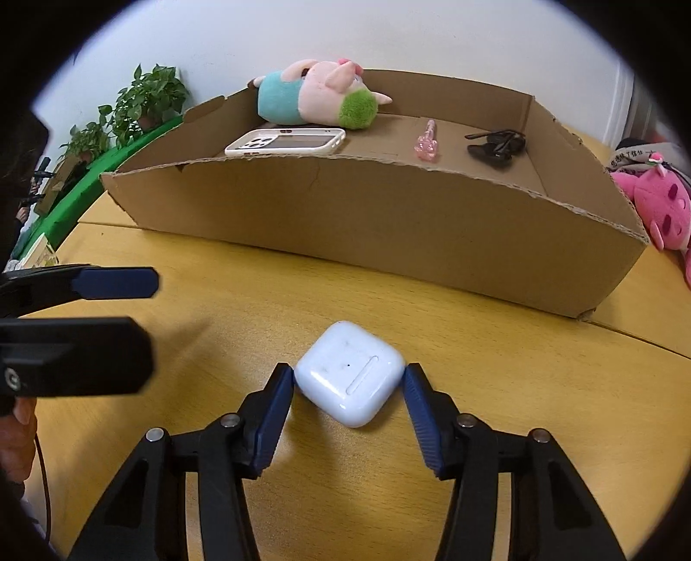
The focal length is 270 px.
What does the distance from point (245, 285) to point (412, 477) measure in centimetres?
15.1

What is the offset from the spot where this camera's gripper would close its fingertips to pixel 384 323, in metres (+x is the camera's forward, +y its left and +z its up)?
(0.016, -0.019, 0.023)

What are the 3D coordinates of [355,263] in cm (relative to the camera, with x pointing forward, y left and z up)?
(16.1, -0.5, 2.2)

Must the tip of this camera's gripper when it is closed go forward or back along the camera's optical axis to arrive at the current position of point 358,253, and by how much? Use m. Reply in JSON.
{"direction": "forward", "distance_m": 0.021}

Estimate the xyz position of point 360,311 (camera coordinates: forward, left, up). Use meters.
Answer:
(0.151, -0.007, -0.007)

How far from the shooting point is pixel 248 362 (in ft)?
0.45

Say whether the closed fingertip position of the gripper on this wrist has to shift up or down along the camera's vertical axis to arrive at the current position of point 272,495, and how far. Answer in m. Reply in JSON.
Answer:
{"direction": "down", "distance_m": 0.055}

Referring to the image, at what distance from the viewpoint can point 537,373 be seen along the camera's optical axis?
0.383ft

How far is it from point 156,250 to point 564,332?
1.125 ft

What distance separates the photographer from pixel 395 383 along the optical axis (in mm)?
111

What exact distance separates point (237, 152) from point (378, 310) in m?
0.27

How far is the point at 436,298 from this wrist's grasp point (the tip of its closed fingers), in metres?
0.07

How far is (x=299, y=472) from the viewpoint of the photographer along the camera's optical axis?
102 millimetres

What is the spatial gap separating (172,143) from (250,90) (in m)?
0.17

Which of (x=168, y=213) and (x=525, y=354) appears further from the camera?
(x=168, y=213)

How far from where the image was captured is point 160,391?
0.13 meters

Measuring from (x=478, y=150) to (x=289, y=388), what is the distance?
0.999 ft

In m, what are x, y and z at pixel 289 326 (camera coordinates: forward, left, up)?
(0.148, 0.033, -0.016)

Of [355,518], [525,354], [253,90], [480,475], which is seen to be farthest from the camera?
[253,90]

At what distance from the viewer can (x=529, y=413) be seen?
0.10 m

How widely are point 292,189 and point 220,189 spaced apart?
0.05 m

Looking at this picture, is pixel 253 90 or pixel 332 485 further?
pixel 253 90

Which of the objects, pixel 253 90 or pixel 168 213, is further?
pixel 253 90

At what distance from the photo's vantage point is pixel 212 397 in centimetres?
12.6

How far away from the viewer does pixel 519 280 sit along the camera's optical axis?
12.0 cm

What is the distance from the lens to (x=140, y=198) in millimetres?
166

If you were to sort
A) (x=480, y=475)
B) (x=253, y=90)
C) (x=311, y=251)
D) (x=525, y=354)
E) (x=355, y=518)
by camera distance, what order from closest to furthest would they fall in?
1. (x=480, y=475)
2. (x=355, y=518)
3. (x=525, y=354)
4. (x=311, y=251)
5. (x=253, y=90)
